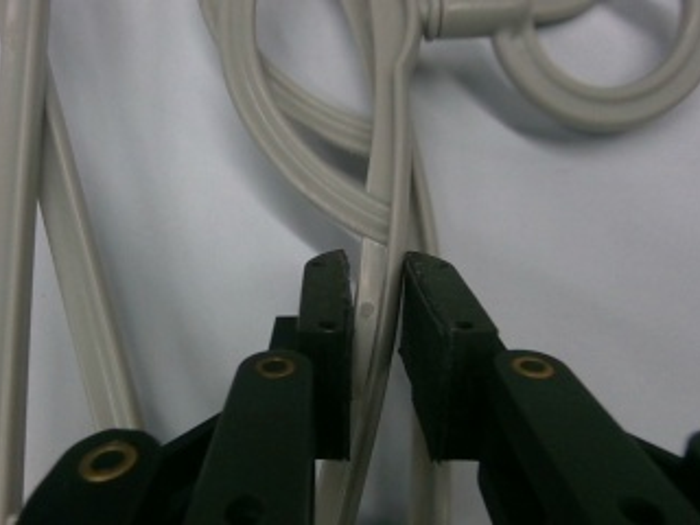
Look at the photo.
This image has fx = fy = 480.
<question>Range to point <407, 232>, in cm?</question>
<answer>10.9</answer>
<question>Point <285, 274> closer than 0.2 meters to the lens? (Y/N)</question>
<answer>Y</answer>
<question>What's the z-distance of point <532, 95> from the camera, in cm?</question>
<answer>11.9</answer>
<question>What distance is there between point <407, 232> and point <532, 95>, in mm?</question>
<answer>49</answer>
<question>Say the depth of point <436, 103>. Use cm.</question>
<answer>14.2</answer>
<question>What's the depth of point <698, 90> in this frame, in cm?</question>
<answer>14.0</answer>
